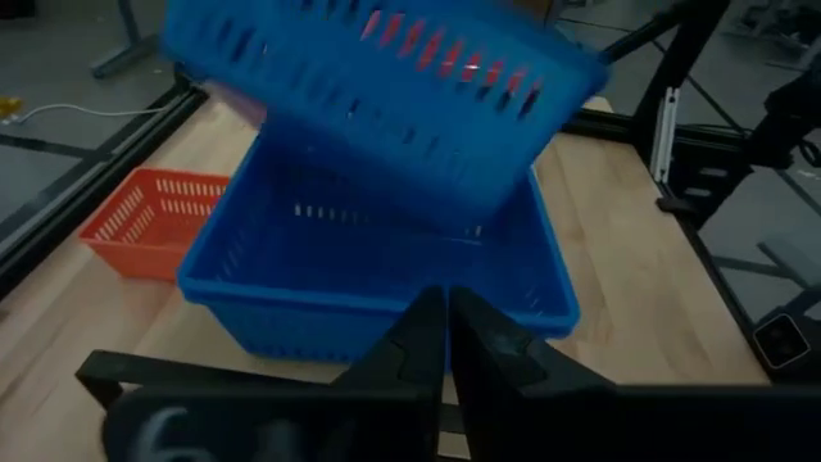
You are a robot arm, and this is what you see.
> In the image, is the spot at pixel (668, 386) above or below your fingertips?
below
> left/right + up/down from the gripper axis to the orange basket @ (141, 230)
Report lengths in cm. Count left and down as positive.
(29.6, 8.7)
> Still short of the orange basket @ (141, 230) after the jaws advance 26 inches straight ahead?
no
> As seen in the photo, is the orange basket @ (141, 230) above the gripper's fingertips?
yes
